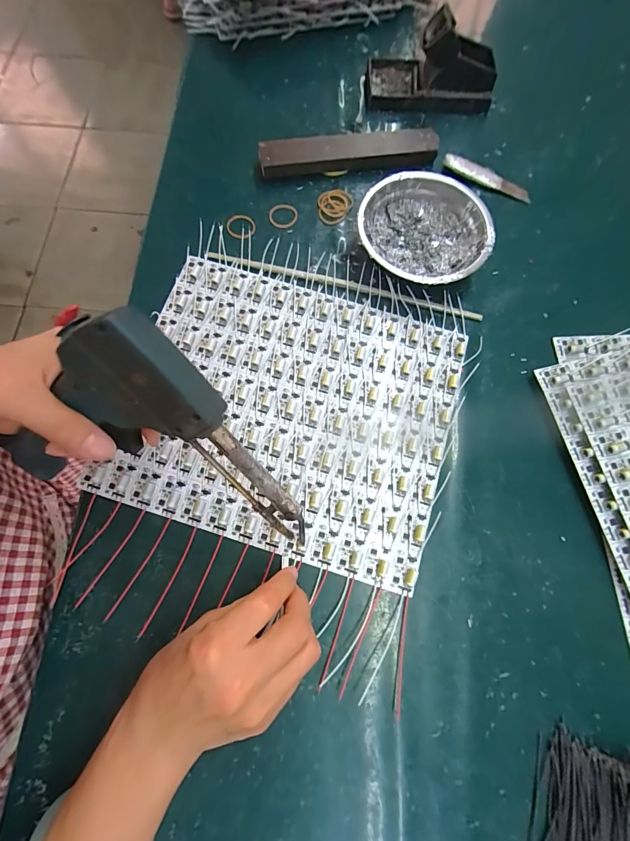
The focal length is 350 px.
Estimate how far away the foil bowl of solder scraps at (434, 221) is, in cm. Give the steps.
Edge pixels: (357, 229), (494, 229)
Real size ≈ 13.6 cm
Size in pixels = 494 − 357 = 137 px
Distance = focal length × real size ÷ size in pixels = 350 × 13.6 ÷ 137 = 34.7 cm
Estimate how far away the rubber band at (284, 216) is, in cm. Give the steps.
Edge pixels: (268, 216), (297, 216)
Real size ≈ 3.2 cm
Size in pixels = 297 − 268 = 29 px
Distance = focal length × real size ÷ size in pixels = 350 × 3.2 ÷ 29 = 38.6 cm
